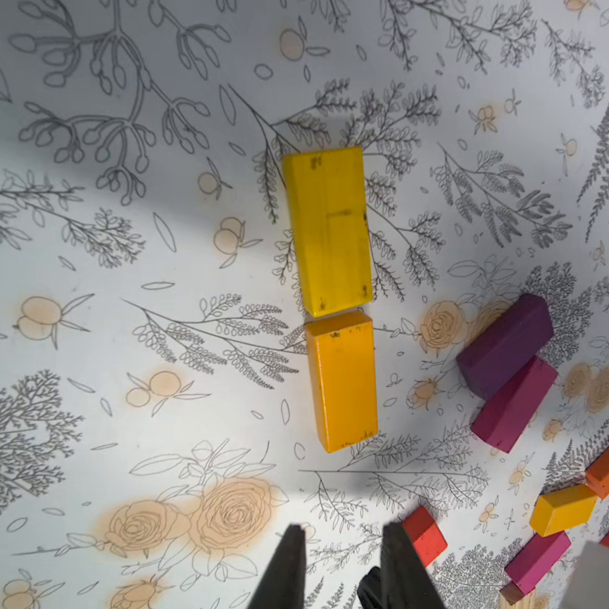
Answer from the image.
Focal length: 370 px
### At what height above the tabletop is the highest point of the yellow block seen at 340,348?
0.015 m.

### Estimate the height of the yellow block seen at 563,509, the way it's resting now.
0.015 m.

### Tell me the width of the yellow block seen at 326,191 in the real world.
0.031 m.

